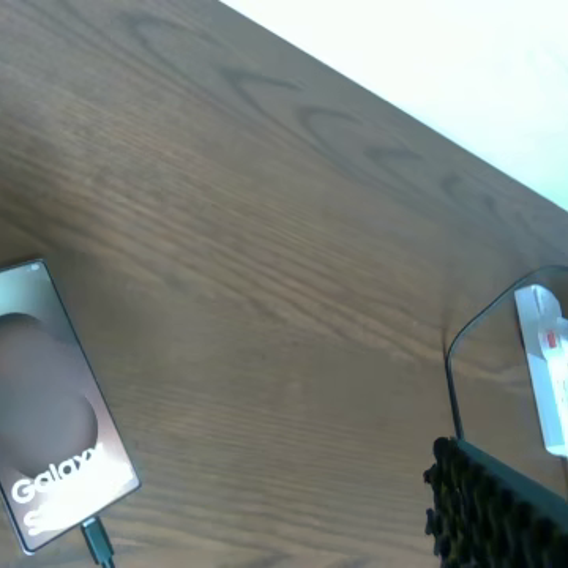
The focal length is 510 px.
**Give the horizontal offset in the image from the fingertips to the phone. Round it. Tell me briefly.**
About 10 centimetres to the left.

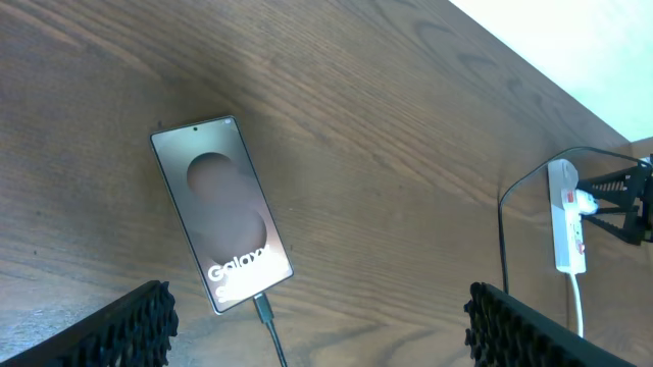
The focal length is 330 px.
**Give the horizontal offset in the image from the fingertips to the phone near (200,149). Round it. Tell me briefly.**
About 11 centimetres to the left.

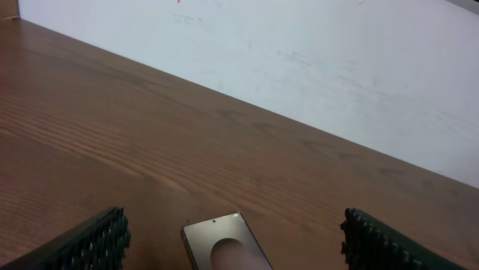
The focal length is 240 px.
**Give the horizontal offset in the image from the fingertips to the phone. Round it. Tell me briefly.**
About 2 centimetres to the left.

